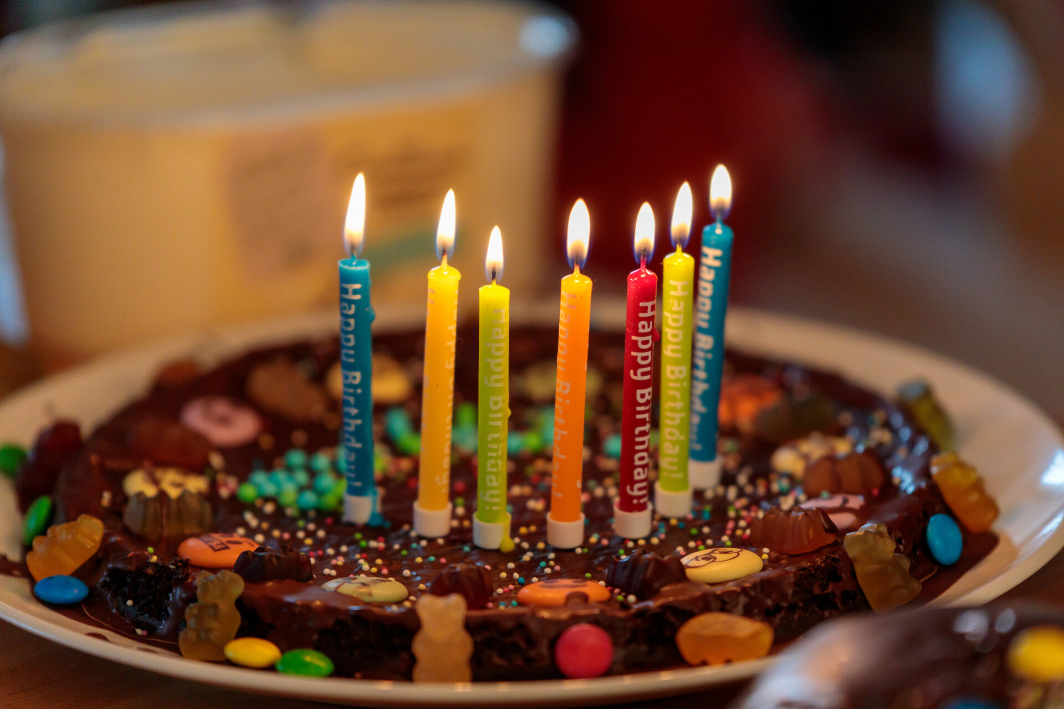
Out of the gummy bear candy at (724, 639) and the teal birthday candle at (711, 334), closest to the camera is the gummy bear candy.
Out of the surface at (202, 122) and the red birthday candle at (637, 390), closest to the camera is the red birthday candle at (637, 390).
Out of the lit birthday candle at (356, 360) and the surface at (8, 141), closest to the camera is the lit birthday candle at (356, 360).
Out of the surface at (252, 461) and the jelly candy at (880, 568), closest to the camera is the jelly candy at (880, 568).
The depth of the surface at (451, 527) is 40.2 cm.
Taking depth into account, the jelly candy at (880, 568) and the teal birthday candle at (711, 334) are 7.2 cm apart.
